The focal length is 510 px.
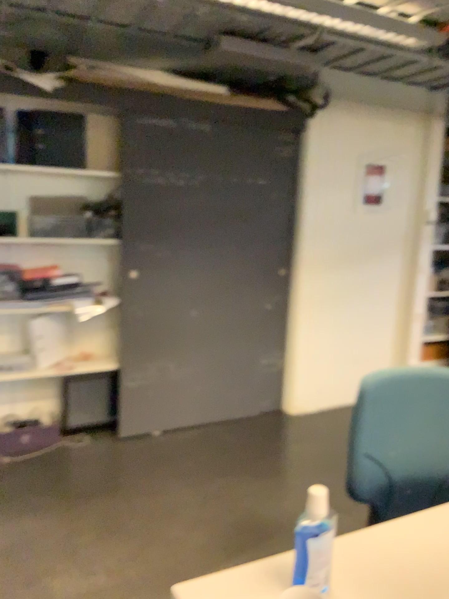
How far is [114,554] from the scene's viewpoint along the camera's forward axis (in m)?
2.16

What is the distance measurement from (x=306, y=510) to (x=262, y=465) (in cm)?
191

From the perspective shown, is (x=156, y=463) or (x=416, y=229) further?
(x=416, y=229)

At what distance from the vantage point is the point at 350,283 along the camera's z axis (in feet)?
12.7

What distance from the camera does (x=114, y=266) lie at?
3.36 m

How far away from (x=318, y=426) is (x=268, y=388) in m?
0.44

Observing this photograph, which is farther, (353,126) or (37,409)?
(353,126)

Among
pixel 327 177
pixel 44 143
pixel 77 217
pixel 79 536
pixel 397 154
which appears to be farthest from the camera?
pixel 397 154

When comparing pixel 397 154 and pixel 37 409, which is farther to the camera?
pixel 397 154

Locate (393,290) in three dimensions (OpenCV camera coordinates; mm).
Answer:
(1340, -61, 4074)

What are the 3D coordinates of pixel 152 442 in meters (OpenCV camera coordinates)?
(-0.47, 0.92, 3.25)

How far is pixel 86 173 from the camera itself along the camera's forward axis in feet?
10.1

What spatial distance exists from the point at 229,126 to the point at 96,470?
222 centimetres

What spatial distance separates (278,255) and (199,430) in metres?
1.33

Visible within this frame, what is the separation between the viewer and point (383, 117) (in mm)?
3736

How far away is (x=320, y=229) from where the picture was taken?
365 cm

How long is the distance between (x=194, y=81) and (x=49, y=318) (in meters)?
1.64

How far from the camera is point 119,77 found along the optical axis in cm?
275

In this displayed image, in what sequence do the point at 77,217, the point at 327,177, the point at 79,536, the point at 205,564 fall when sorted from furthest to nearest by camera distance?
the point at 327,177 > the point at 77,217 > the point at 79,536 > the point at 205,564

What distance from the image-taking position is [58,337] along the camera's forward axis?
10.5 feet

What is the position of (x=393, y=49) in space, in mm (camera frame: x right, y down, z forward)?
(663, -984, 2016)

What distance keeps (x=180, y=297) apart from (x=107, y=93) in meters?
1.27

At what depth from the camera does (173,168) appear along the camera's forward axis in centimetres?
313
